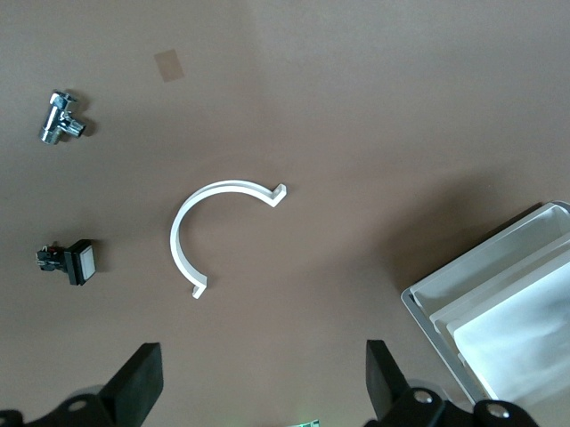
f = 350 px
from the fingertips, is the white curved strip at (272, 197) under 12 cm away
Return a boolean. false
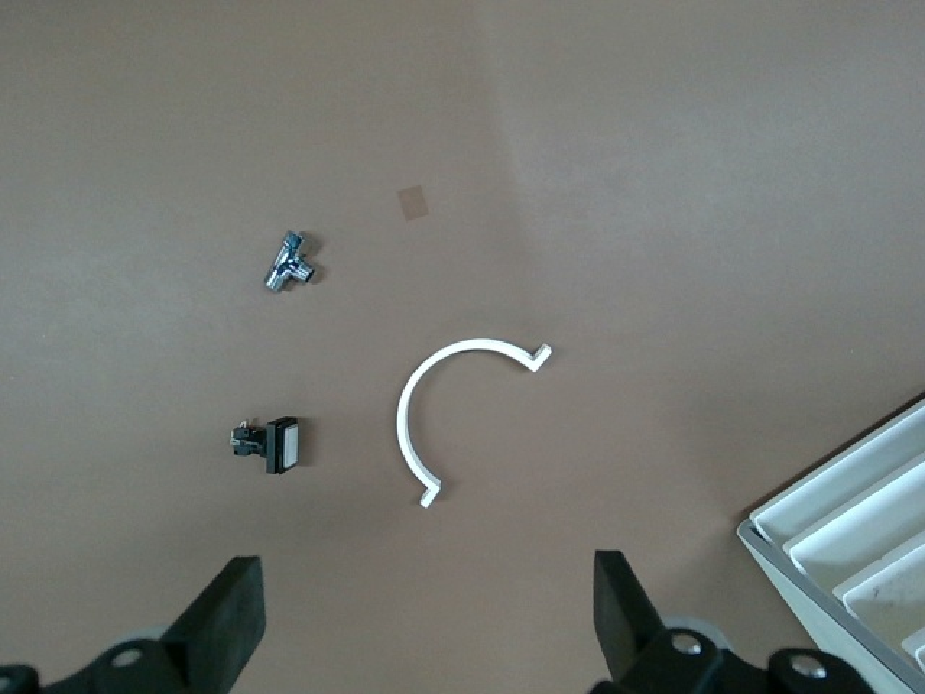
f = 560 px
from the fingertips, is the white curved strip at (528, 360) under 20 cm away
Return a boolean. false
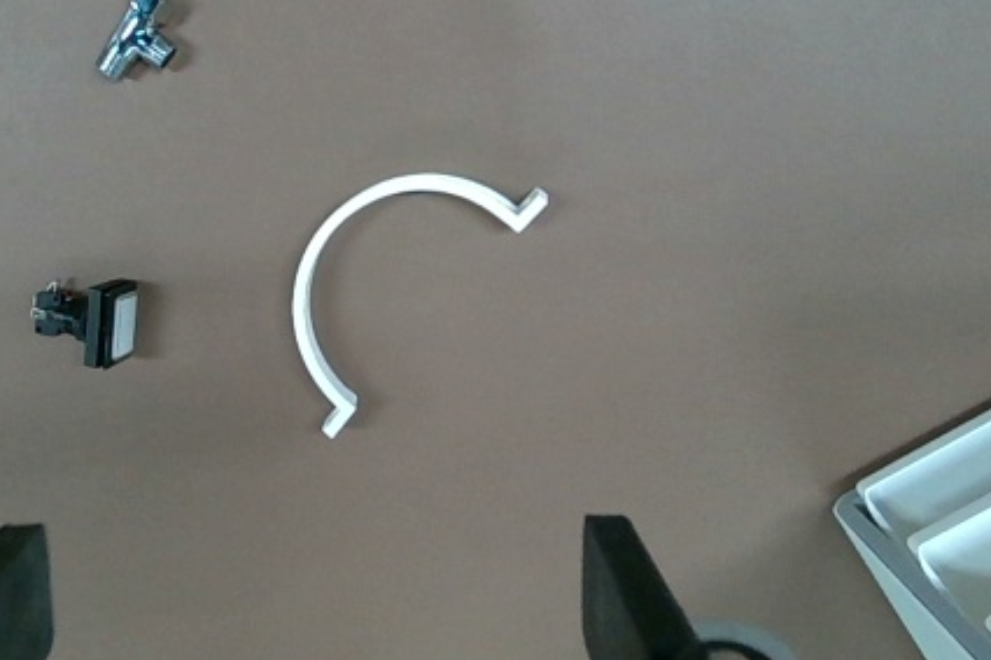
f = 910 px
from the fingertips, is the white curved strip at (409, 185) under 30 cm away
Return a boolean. false
